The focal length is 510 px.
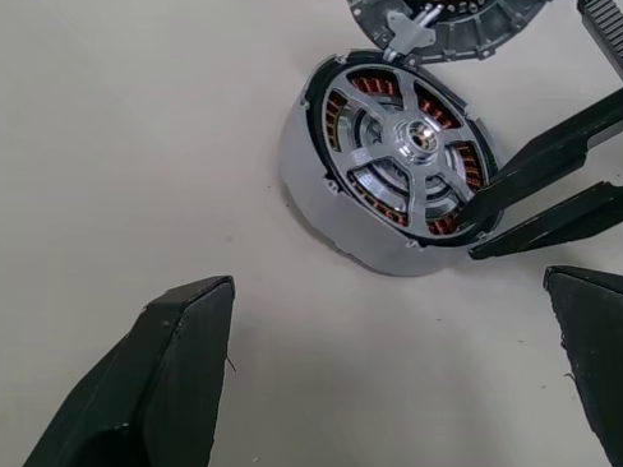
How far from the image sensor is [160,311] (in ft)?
0.259

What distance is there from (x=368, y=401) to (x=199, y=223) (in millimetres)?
77

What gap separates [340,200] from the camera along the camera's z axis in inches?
6.37

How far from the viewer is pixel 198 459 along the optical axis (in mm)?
79

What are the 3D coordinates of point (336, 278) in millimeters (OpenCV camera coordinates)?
(9, 16, 176)

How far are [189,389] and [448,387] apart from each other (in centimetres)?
11.3

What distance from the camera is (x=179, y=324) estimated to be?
0.076 m

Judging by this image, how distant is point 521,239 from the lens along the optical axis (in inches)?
6.65

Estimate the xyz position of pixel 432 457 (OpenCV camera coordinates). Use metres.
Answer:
(0.035, 0.066, 0.147)

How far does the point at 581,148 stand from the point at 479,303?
0.221ft

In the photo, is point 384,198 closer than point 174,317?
No

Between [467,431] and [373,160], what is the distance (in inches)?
3.70

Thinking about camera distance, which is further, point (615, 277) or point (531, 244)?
point (531, 244)

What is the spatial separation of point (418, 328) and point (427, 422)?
3.3 centimetres

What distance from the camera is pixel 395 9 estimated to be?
0.182 meters

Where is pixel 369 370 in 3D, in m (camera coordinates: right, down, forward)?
(0.018, 0.043, 0.159)

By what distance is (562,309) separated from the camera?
3.86 inches

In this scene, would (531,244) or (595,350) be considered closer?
(595,350)

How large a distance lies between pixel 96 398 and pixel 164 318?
16mm

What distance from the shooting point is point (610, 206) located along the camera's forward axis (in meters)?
0.161

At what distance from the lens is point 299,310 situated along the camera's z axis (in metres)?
0.163
